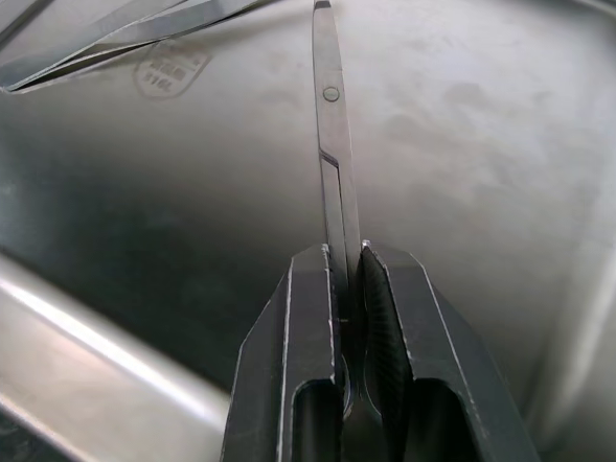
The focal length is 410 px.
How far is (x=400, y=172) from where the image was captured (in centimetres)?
11.9

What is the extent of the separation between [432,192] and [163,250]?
7.6 centimetres

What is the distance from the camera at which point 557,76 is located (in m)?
0.139

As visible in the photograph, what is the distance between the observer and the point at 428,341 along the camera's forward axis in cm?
6.3

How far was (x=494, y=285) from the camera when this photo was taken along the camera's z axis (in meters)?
0.106

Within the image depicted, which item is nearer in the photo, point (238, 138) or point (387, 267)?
point (387, 267)

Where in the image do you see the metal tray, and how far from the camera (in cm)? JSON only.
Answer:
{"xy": [472, 140], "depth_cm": 12.6}

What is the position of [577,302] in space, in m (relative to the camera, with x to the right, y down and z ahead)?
(0.069, 0.018, 0.104)

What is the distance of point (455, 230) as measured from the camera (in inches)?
4.44

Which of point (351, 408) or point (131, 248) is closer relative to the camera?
point (351, 408)

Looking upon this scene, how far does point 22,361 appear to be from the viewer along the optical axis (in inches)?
3.67

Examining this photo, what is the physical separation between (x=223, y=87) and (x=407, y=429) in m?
0.112

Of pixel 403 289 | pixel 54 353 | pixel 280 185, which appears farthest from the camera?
pixel 280 185

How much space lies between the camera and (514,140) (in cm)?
12.7

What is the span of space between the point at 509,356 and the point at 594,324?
0.078ft

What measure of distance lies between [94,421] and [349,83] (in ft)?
0.381

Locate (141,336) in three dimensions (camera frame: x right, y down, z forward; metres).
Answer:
(-0.040, 0.025, 0.097)

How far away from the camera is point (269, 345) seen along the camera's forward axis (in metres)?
0.064
